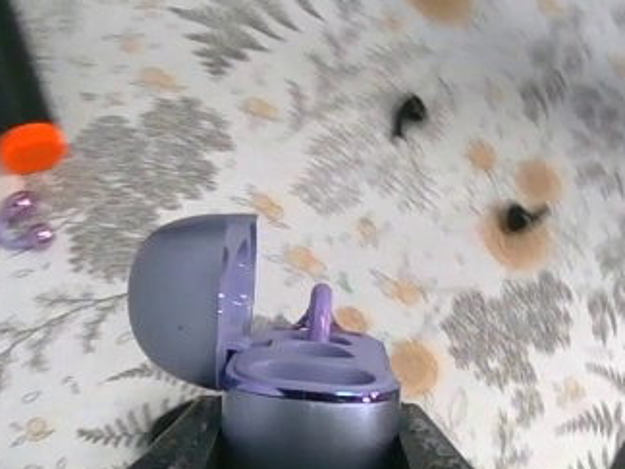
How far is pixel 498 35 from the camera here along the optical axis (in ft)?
1.778

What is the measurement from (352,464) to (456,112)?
0.413m

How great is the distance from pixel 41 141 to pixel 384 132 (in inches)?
7.55

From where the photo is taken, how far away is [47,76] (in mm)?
457

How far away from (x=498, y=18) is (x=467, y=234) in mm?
163

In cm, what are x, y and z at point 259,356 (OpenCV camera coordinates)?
(-0.8, 1.9, 12.4)

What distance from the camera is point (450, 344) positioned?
437mm

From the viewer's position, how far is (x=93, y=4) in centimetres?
48.4

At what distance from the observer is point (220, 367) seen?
0.399 feet

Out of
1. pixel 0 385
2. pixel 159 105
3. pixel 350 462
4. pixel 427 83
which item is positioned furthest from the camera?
pixel 427 83

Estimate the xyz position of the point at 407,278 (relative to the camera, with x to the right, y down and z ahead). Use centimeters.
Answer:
(5.2, 2.5, 45.0)

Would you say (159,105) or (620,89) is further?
(620,89)

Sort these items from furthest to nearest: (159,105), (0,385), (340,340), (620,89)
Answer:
(620,89)
(159,105)
(0,385)
(340,340)

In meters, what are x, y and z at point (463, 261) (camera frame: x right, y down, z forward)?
(0.084, 0.016, 0.461)

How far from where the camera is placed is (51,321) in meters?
0.396

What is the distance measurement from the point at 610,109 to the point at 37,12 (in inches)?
13.79

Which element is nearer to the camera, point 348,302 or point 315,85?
point 348,302

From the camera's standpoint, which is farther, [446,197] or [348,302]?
[446,197]

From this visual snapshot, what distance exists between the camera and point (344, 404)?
11.5 cm

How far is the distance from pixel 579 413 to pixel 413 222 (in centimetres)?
13.7

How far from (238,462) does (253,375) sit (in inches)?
0.52

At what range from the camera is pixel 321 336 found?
141mm

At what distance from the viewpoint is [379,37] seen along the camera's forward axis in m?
0.520
